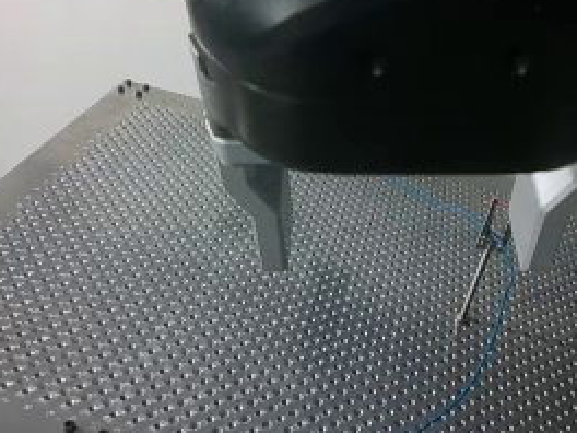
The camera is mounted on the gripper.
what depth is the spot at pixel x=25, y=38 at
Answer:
about 169.6 centimeters
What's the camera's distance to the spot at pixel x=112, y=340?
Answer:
about 66.8 centimeters
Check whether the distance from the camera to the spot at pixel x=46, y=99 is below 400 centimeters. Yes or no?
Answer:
yes
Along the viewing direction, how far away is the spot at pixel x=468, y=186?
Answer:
about 103.4 centimeters
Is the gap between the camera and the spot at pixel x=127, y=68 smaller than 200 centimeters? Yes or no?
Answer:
yes
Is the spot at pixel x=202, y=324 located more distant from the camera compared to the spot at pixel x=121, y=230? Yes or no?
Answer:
no
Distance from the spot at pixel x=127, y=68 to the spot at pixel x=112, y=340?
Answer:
about 113.2 centimeters
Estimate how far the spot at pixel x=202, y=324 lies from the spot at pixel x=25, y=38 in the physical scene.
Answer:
about 125.6 centimeters
